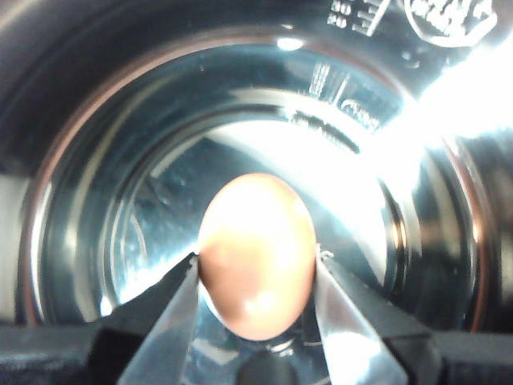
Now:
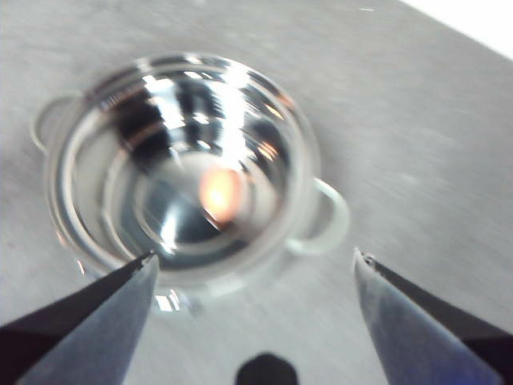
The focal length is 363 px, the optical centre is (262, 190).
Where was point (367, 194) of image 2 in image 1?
out of view
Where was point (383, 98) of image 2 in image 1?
out of view
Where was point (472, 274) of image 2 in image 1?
out of view
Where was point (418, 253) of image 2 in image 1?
out of view
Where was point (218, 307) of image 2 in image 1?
out of view
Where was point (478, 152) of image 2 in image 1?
out of view
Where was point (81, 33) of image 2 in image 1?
out of view
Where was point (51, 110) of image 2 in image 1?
out of view
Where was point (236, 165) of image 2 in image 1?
[372, 183]
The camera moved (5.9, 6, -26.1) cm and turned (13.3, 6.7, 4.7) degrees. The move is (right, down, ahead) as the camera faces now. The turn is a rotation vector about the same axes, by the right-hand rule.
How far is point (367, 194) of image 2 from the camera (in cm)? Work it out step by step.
Same point in image 1: out of view, so can't triangulate
Depth ≈ 46.3 cm
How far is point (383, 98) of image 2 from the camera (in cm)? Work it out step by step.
Same point in image 1: out of view, so can't triangulate
Depth ≈ 51.1 cm
